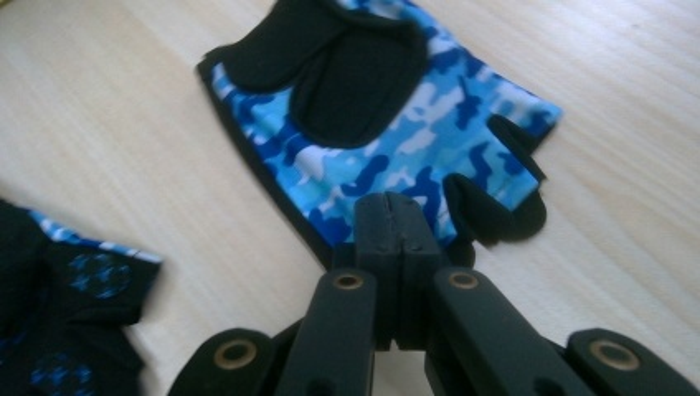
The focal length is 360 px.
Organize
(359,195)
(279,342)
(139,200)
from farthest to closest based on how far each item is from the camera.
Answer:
(139,200), (359,195), (279,342)

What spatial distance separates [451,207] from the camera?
3.76 inches

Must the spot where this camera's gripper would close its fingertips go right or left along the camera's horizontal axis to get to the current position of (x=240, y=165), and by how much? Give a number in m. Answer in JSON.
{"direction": "left", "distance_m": 0.048}

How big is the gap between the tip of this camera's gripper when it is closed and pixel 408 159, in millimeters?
24

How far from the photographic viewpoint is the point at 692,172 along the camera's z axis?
0.119 metres

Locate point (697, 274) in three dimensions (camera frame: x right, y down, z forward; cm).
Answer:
(10.6, 2.3, 10.8)

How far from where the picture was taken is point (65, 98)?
0.145m

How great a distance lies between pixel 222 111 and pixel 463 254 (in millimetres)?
103

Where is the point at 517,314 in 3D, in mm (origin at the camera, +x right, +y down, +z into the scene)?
(28, 20, 60)

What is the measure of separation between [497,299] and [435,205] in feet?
0.118

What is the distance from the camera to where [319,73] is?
0.455 feet

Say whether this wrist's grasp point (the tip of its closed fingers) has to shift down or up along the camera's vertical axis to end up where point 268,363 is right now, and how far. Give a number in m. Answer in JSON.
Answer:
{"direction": "down", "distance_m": 0.018}

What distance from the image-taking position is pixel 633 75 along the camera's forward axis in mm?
133

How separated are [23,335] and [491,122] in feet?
0.528

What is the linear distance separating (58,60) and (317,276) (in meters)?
0.146

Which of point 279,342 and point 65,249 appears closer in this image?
point 279,342

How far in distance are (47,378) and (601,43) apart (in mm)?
217

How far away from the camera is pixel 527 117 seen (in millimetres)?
128

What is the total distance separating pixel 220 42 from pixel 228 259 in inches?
3.65

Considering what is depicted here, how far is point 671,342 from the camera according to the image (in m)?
0.103

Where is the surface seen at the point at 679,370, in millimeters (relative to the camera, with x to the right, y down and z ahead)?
(93, 48, 100)

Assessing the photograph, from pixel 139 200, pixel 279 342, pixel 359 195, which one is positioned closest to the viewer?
pixel 279 342

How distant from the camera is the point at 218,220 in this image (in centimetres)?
12.4

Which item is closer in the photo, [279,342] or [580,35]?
[279,342]

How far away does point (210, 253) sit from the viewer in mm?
120

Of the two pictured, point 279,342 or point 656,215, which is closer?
point 279,342

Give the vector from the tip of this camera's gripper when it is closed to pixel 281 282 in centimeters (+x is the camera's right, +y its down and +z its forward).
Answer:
(-3.1, 2.1, 0.3)
